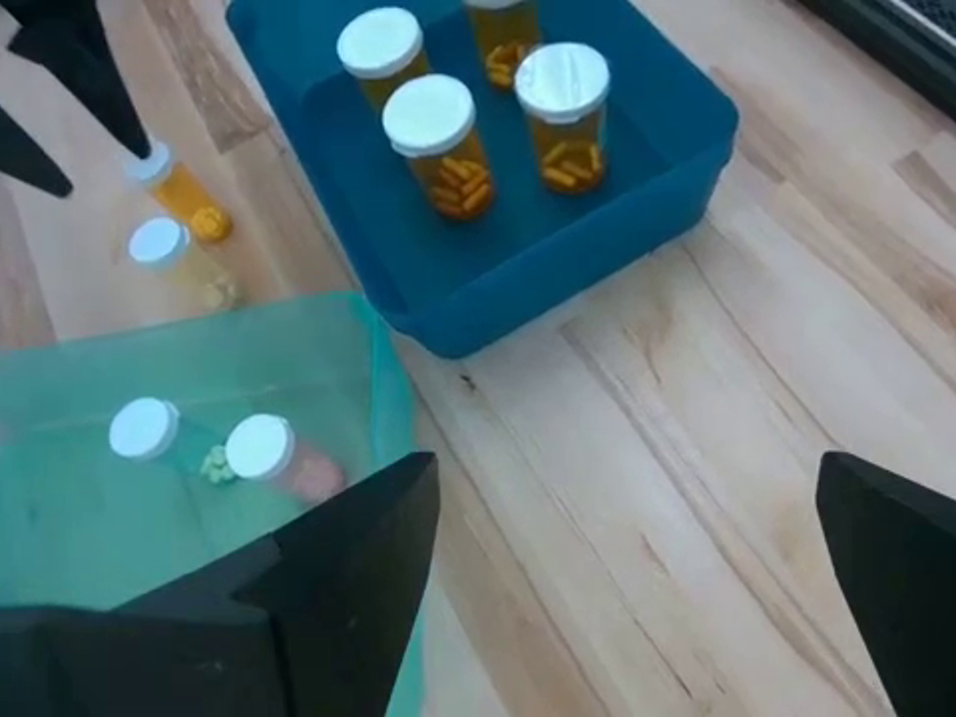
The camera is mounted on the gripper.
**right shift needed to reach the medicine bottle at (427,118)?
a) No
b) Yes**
a) No

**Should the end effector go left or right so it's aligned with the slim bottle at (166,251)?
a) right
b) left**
b) left

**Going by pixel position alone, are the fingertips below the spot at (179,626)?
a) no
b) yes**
a) no

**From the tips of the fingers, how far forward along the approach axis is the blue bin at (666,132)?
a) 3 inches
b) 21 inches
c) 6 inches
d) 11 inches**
d) 11 inches

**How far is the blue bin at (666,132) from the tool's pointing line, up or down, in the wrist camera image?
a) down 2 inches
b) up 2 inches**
b) up 2 inches

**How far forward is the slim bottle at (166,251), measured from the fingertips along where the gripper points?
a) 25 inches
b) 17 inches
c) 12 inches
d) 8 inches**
d) 8 inches

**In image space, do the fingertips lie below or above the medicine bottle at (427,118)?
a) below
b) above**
a) below

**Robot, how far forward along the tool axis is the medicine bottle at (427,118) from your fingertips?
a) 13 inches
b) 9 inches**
b) 9 inches

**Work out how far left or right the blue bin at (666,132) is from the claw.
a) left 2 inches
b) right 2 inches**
b) right 2 inches

